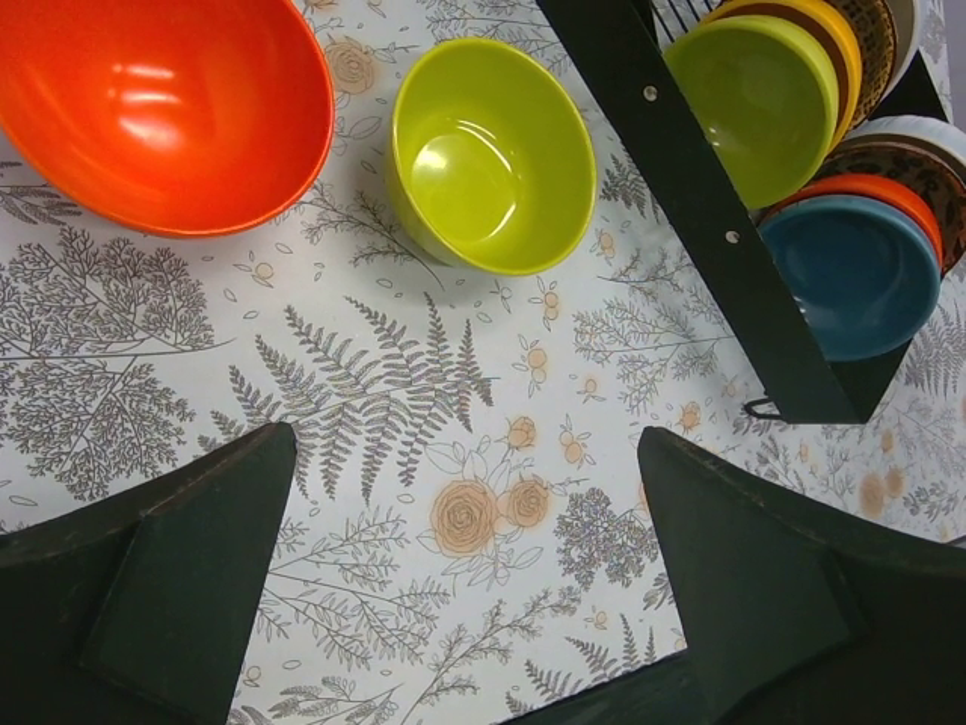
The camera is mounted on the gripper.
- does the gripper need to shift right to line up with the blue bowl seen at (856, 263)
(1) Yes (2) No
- 1
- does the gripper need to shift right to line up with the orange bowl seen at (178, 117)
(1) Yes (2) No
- 2
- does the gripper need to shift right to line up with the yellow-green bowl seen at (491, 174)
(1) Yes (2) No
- 1
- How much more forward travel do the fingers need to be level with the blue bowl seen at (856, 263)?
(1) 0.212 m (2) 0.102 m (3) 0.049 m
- 1
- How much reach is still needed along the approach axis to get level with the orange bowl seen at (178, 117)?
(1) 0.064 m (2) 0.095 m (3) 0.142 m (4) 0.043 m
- 3
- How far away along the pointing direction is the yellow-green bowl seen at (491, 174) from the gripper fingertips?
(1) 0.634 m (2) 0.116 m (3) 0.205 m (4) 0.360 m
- 3
